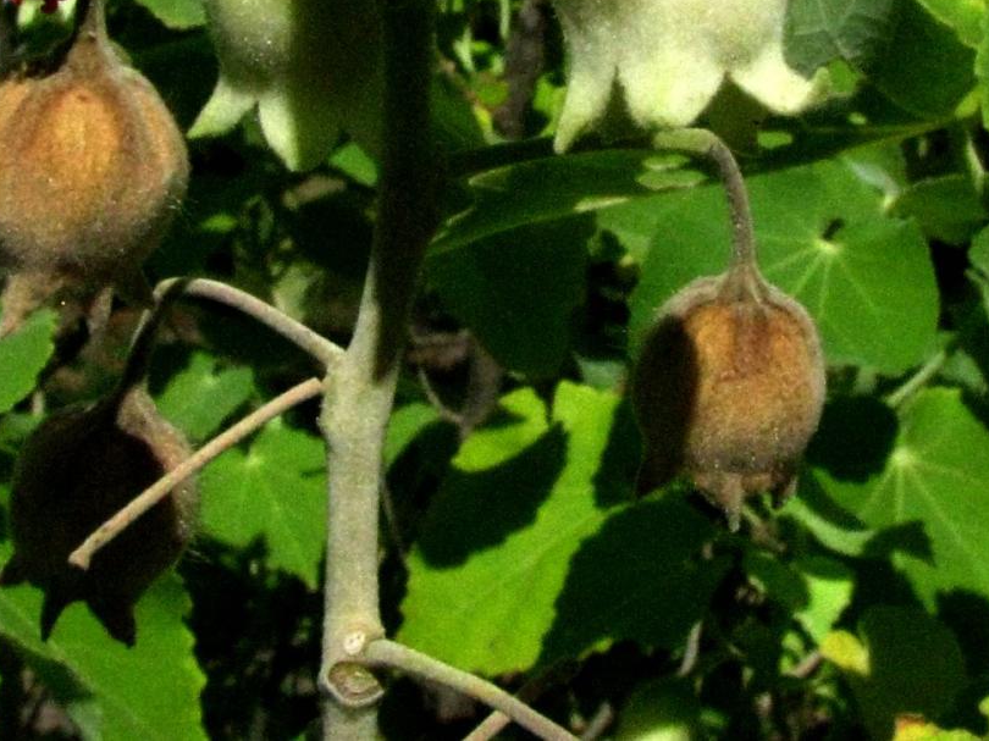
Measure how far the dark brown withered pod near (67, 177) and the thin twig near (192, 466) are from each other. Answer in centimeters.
About 3 centimeters.
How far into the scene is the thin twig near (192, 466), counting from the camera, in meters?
About 0.23 meters.
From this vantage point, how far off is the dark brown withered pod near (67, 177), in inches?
About 8 inches.
